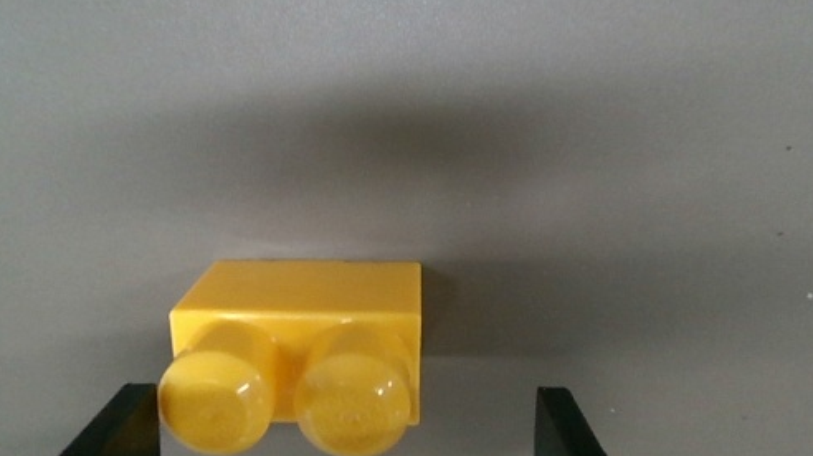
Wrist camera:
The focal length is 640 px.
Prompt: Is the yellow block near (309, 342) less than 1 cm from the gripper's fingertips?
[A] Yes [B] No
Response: [B]

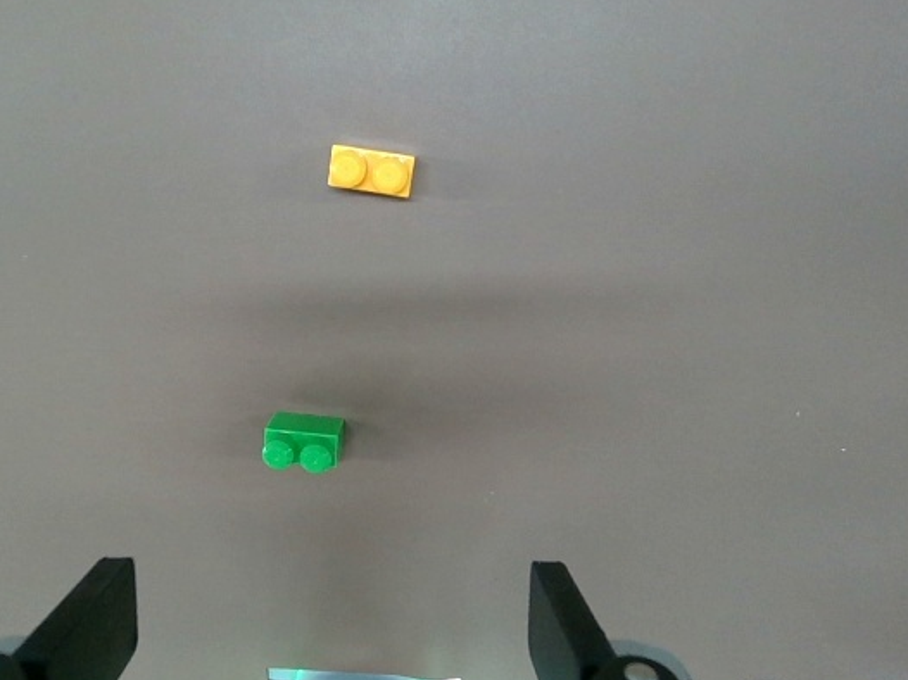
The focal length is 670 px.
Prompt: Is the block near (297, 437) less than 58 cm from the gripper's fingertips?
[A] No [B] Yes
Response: [B]

